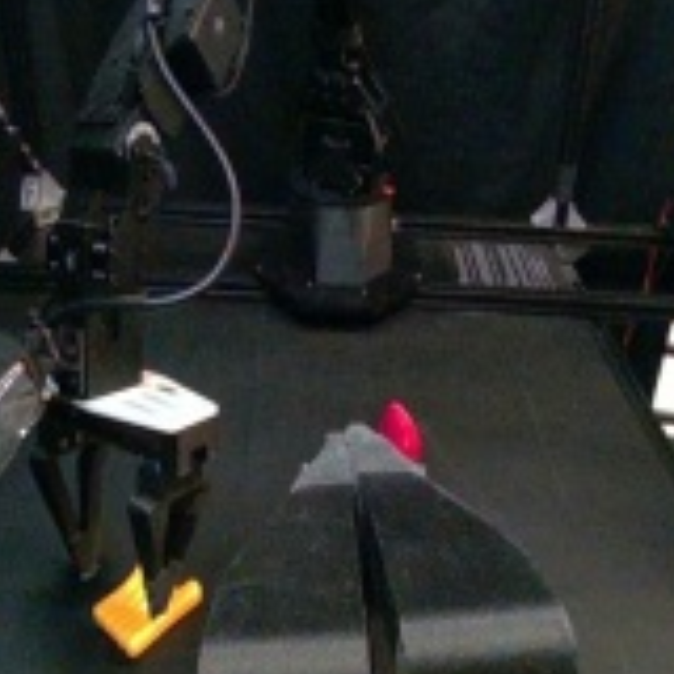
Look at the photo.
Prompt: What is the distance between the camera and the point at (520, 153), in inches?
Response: It's roughly 40.6 in from the lens.

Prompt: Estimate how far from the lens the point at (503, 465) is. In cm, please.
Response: Maybe 61.6 cm.

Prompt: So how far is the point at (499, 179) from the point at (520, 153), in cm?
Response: 4.3 cm

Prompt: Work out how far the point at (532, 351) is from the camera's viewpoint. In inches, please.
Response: Depth: 29.6 in.

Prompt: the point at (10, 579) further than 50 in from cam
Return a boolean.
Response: false

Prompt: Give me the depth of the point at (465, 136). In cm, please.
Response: 102.6 cm or so.

